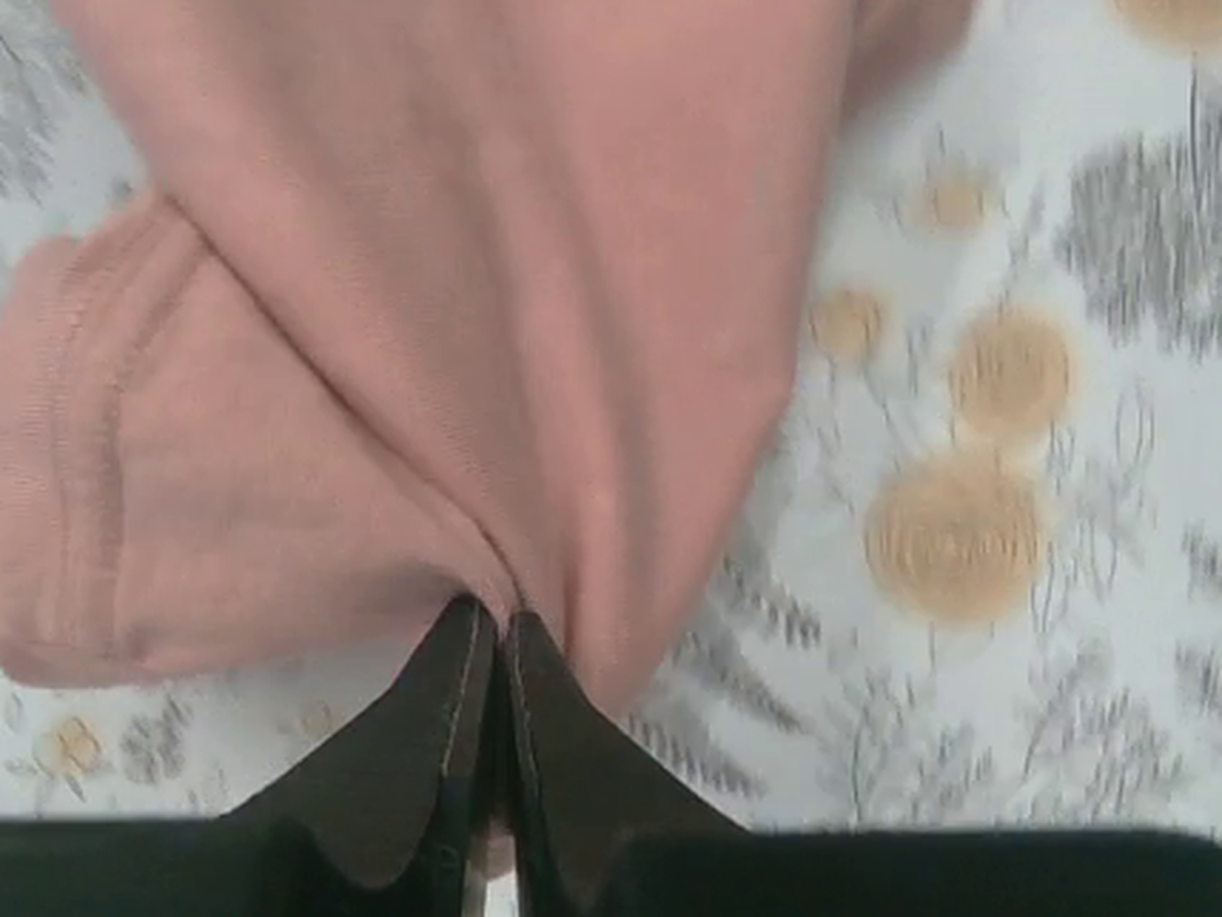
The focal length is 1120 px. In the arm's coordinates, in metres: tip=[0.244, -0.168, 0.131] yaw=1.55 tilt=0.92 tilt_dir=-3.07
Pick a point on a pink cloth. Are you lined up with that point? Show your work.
Pink cloth: pixel (479, 84)
Where the gripper would land if it went straight down: (563, 586)
Offset right in the picture ~ -0.007 m
Offset up in the picture ~ 0.088 m
Picture right, in the arm's axes = (cos(yaw), sin(yaw)) = (cos(1.55), sin(1.55)) = (0.021, 1.000)
Picture up, in the arm's axes = (-sin(yaw), cos(yaw)) = (-1.000, 0.021)
Move = offset right * picture right + offset up * picture up = -0.007 * (0.021, 1.000) + 0.088 * (-1.000, 0.021) = (-0.088, -0.005) m
Target = tip + move = (0.244, -0.168) + (-0.088, -0.005) = (0.156, -0.173) m
Distance to move = sqrt((-0.088)**2 + (-0.005)**2) = 0.088 m
Lined up (within 0.02 m)? 0.088 >= 0.02, so no
